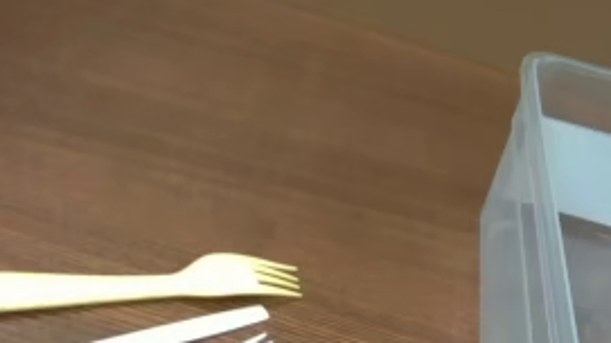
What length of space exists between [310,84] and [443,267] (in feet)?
0.628

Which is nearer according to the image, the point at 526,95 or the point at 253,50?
the point at 526,95

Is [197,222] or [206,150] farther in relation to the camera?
[206,150]

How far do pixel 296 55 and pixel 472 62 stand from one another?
156 millimetres

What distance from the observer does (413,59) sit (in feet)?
1.934

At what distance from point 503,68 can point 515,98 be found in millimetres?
46

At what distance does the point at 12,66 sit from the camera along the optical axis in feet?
1.535

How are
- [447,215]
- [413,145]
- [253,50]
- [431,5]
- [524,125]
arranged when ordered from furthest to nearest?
[431,5] → [253,50] → [413,145] → [447,215] → [524,125]

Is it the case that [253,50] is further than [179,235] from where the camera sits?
Yes

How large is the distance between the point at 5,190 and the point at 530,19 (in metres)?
0.409

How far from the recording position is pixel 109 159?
410 millimetres

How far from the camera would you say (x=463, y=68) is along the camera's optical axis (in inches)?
23.49

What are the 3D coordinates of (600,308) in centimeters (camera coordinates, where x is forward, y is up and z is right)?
(37.9, -7.3, 16.0)

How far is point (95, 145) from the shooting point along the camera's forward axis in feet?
1.370

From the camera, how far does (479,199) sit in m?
0.444

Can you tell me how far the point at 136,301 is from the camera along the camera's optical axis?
32.5cm

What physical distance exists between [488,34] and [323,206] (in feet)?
0.885

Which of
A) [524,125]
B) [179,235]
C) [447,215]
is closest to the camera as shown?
[524,125]

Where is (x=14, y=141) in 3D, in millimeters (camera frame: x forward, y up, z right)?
(408, 15, -153)

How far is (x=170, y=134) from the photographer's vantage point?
43.9 centimetres

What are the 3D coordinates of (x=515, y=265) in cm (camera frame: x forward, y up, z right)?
(31.3, -4.1, 9.2)

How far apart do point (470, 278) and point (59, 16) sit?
1.104 ft

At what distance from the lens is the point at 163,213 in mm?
380
